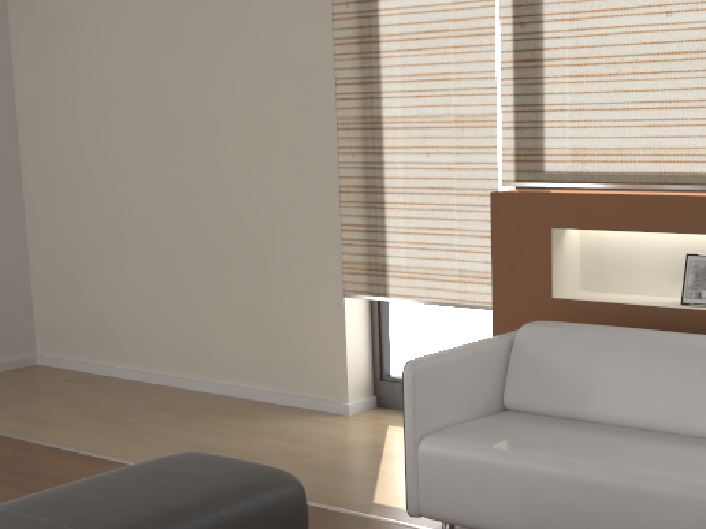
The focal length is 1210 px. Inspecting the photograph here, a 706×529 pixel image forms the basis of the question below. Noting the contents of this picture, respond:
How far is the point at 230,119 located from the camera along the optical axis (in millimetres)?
6747

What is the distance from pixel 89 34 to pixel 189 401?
2.28 m

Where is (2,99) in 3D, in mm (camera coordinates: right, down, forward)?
(-2187, -1030, 7912)

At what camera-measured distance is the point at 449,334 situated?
6243 mm

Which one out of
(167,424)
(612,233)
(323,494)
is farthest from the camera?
(167,424)

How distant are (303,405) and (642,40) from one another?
2.74 meters

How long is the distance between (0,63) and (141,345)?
6.60ft

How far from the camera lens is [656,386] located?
14.6ft

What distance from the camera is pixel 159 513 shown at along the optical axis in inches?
151

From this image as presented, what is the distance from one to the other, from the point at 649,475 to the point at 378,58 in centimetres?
285

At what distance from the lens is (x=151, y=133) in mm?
7181

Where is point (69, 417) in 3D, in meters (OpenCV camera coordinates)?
(-1.51, 0.83, 6.63)

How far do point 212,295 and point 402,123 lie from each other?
1716 millimetres

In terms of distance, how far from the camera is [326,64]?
6.25 metres

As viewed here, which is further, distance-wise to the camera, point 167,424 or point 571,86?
point 167,424

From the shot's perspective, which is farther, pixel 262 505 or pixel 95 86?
pixel 95 86

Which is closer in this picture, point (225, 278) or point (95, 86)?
point (225, 278)

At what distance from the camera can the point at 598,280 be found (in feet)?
18.1

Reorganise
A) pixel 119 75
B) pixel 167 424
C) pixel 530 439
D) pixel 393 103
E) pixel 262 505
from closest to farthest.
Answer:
pixel 262 505, pixel 530 439, pixel 393 103, pixel 167 424, pixel 119 75

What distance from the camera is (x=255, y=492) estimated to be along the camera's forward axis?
4087 millimetres

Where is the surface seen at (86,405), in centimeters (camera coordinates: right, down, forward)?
(-148, 79, 690)

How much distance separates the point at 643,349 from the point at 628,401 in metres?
0.21

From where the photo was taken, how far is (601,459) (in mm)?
4036
